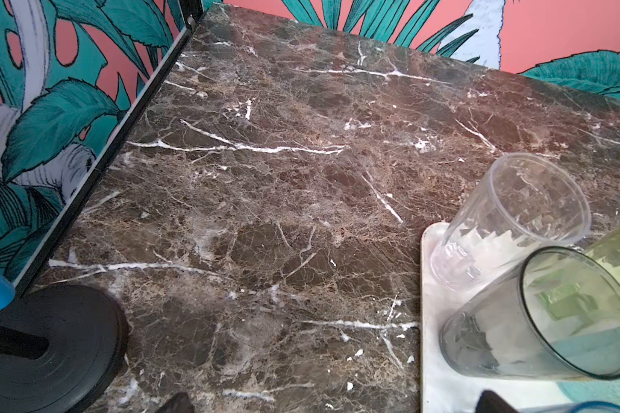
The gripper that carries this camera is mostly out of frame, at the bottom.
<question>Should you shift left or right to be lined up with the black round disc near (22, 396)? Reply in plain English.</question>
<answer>For the black round disc near (22, 396), it's left.</answer>
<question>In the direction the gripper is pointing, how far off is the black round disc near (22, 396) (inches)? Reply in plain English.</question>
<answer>3.6 inches along the approach axis.</answer>
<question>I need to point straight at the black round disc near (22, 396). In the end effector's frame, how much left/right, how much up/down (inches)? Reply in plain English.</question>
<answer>Shift 9.7 inches left and 4.6 inches down.</answer>
